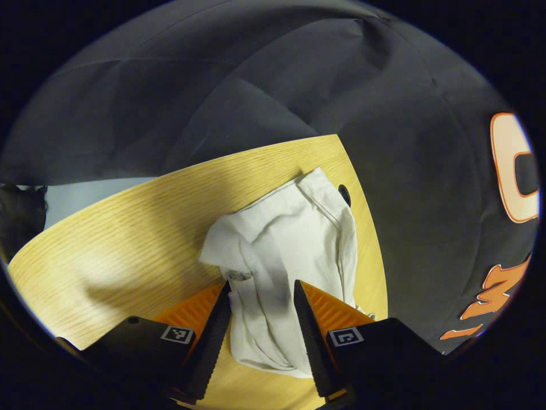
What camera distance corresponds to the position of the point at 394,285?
1.488 ft

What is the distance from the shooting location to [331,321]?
76mm

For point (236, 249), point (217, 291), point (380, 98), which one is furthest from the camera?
point (380, 98)

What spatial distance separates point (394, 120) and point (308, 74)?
0.272m

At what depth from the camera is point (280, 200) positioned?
207mm

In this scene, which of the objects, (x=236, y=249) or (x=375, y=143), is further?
(x=375, y=143)

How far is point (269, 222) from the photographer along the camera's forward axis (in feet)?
0.604

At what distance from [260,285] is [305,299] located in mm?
49

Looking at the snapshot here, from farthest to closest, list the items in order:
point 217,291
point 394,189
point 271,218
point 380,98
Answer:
point 394,189 → point 380,98 → point 271,218 → point 217,291

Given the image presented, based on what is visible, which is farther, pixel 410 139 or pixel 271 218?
pixel 410 139

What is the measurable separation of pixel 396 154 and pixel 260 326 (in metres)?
0.463

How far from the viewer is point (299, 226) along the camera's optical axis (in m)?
0.208

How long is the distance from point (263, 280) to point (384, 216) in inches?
17.55

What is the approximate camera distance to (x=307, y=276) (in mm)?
195

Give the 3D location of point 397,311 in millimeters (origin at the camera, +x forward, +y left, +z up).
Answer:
(444, -471, -440)

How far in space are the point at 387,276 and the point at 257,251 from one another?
1.823 ft

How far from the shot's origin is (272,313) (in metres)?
0.136

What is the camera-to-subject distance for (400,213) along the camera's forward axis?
40.3 cm

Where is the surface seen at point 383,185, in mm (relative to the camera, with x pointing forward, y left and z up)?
(418, -293, 61)

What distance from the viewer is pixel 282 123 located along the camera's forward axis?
0.475 meters

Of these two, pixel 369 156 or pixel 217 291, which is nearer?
pixel 217 291

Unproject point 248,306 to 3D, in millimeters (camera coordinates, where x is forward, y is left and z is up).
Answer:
(128, 19, -96)

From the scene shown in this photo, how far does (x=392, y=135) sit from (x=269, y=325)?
1.547 feet
